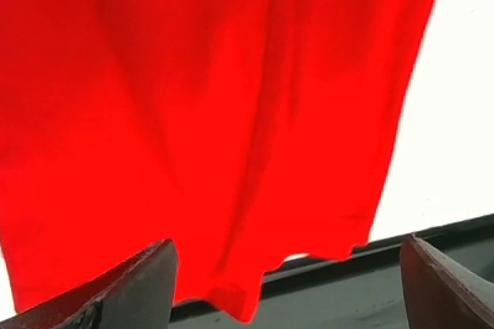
the red cloth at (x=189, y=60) left-right offset from the jaws (cm; use signs: + is right) ... -4.3
the red cloth depth (cm) ... 21.2
